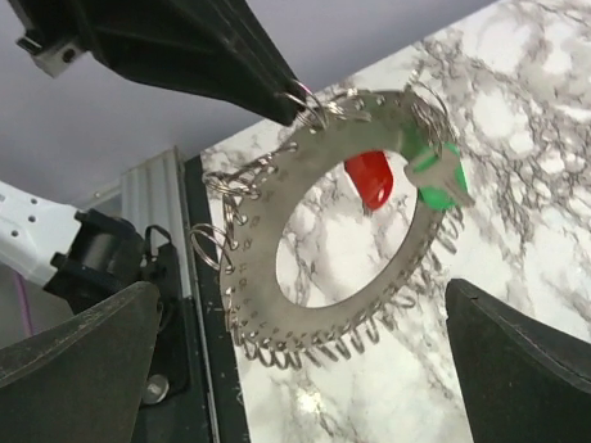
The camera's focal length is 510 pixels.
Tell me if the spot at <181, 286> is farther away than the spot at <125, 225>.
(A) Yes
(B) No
A
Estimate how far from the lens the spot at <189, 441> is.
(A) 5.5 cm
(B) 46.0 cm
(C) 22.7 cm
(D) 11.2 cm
B
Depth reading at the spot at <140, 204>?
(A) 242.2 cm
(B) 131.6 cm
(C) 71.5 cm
C
